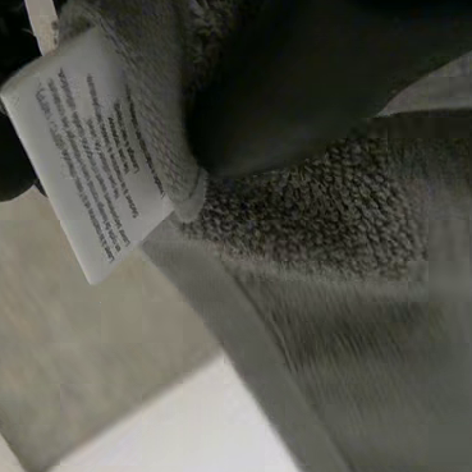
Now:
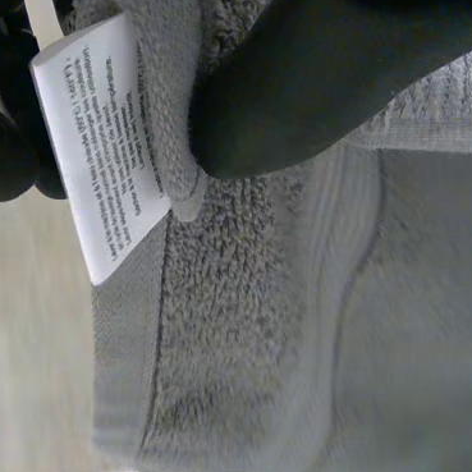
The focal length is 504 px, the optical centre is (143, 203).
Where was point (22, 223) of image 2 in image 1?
[44, 224]
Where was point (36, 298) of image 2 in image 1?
[73, 275]
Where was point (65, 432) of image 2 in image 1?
[128, 363]
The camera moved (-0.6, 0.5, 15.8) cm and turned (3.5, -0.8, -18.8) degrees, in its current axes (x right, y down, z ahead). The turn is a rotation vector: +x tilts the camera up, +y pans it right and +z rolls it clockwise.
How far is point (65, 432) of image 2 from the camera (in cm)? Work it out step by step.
Match in image 1: (128, 363)
Lens distortion: small
With the camera's turn undone = (128, 363) rotated by (-3.5, 0.8, 18.8) degrees = (78, 384)
Shift in y = 384 - 432 = -48 px
Pixels from centre = 384 - 203 = 181 px
Depth = (focal length · move down - pixels from centre · move ahead) / shift = (504 · 0.5 - 181 · 15.8) / (-48) = (252 - 2859.8) / (-48) = -2607.8 / (-48) = 54.3 cm
